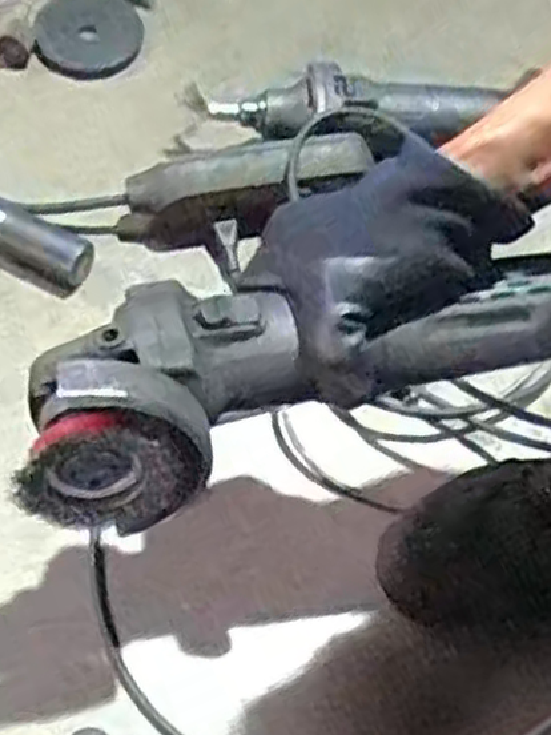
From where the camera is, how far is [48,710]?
1.899ft

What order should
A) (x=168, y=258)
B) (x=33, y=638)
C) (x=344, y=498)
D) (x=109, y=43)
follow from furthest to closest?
(x=109, y=43) → (x=168, y=258) → (x=344, y=498) → (x=33, y=638)

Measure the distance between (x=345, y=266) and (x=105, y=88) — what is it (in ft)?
1.559

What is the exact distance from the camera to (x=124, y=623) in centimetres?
60.7

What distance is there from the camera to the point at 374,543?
650 millimetres

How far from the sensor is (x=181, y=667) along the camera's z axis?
0.603m

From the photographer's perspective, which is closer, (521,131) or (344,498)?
(521,131)

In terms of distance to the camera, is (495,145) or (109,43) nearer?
(495,145)

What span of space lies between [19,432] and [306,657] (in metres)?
0.252

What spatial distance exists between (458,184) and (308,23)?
52.0cm

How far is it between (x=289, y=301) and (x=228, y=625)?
24.8 cm

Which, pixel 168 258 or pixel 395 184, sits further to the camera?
pixel 168 258

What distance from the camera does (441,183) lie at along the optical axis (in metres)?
0.449

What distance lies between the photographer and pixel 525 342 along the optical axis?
0.487 metres

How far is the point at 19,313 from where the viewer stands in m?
0.723

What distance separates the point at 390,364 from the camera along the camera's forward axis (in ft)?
1.540

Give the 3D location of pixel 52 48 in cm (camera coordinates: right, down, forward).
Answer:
(-18.7, -26.4, 83.8)

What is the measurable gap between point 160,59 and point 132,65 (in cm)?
2.6

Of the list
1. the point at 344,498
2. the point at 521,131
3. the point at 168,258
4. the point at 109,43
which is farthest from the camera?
the point at 109,43

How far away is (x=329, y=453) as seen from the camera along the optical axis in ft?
2.172

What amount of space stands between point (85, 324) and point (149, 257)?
0.232 feet

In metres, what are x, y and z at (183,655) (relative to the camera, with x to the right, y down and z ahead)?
(-0.059, 0.184, 0.606)

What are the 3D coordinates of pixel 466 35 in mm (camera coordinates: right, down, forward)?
(177, -306, 958)
